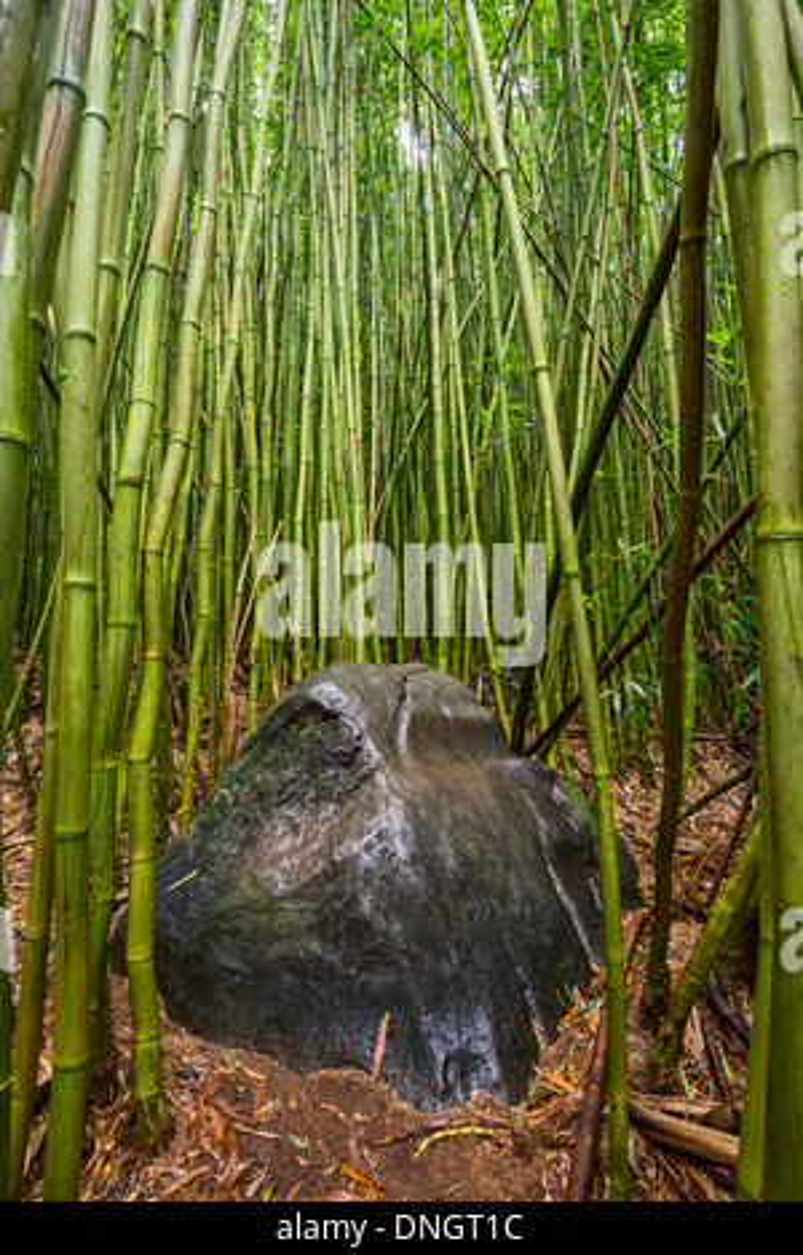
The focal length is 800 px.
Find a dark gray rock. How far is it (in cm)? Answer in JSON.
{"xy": [381, 892], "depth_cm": 168.5}
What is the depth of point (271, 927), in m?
1.702
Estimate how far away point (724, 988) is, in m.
1.798
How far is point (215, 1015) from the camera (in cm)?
169.3
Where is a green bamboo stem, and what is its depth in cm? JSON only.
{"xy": [707, 948], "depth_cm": 147.4}
